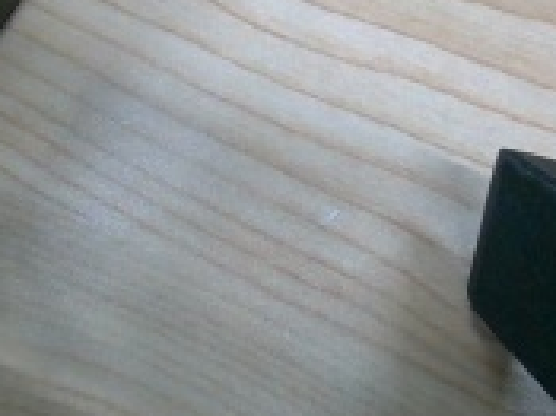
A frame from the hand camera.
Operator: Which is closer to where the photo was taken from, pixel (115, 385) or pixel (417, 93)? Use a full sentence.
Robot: Comparing pixel (115, 385) and pixel (417, 93), the smaller distance from the camera belongs to pixel (115, 385).
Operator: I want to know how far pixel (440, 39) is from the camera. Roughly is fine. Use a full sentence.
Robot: Along the camera's viewing axis, pixel (440, 39) is 13 centimetres out.
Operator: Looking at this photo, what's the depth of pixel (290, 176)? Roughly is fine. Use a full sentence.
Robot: Along the camera's viewing axis, pixel (290, 176) is 11 centimetres out.
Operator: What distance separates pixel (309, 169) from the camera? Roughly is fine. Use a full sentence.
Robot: Pixel (309, 169) is at a depth of 11 centimetres.
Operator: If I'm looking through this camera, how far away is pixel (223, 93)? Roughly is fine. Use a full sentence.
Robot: Pixel (223, 93) sits 12 centimetres from the camera.
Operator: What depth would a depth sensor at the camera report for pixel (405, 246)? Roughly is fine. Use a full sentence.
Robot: From where the picture was taken, pixel (405, 246) is about 11 centimetres away.
